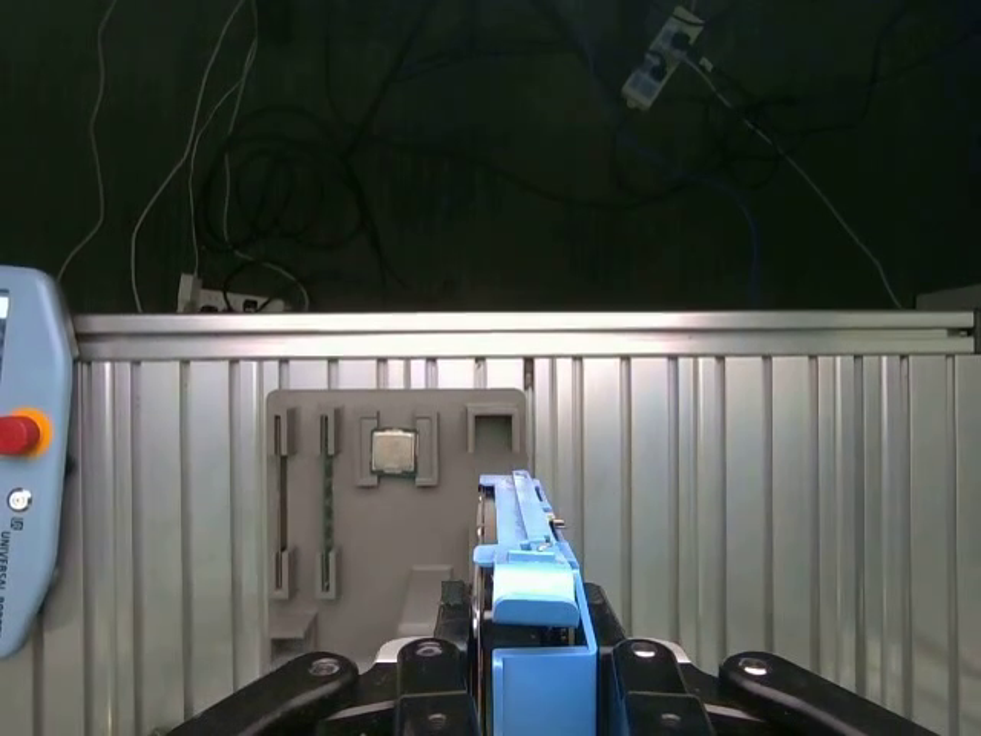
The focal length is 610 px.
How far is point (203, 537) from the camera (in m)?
0.483
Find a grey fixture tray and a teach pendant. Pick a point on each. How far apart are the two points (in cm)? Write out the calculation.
Grey fixture tray: pixel (394, 506), depth: about 47.8 cm
Teach pendant: pixel (23, 459), depth: about 44.4 cm
Gap across the image: about 27.3 cm
Depth gap = 47.8 - 44.4 = 3.4 cm
Straight-line distance = sqrt(gap across the image^2 + depth gap^2) = sqrt(27.3^2 + 3.4^2) = 27.5 cm
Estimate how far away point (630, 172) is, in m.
1.321
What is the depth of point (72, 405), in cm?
47.7
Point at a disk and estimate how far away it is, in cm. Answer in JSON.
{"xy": [529, 574], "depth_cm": 13.7}
